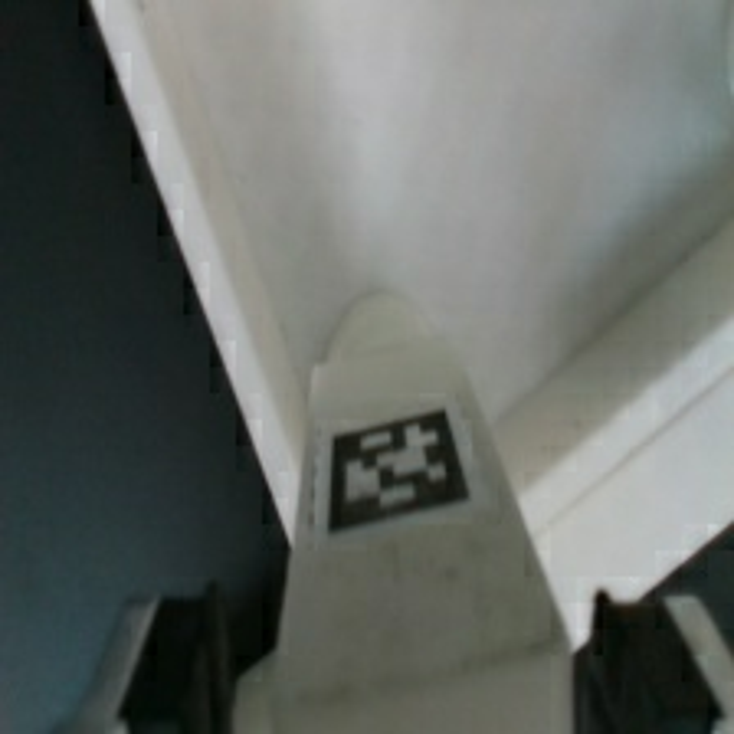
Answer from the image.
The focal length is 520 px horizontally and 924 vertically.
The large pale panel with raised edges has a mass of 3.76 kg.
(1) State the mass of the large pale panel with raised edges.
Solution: The panel has a mass of 3.76 kg.
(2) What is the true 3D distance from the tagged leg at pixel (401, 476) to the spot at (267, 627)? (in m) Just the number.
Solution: 0.092
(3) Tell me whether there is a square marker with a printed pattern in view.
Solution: Yes, there is a square marker with a printed pattern in view.
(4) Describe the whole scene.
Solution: A tapered whitish piece with a black-and-white square marker on it extends up from the bottom of the view, between dark gripper fingers. Its rounded tip is near the corner of a large white panel with raised edges. The surface beyond the panel is dark.
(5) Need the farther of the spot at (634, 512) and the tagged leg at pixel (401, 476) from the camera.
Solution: spot at (634, 512)
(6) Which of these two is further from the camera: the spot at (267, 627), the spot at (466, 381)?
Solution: spot at (267, 627)
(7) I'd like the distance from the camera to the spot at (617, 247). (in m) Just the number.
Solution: 0.138
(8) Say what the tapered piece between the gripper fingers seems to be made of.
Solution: It seems to be made of white plastic.
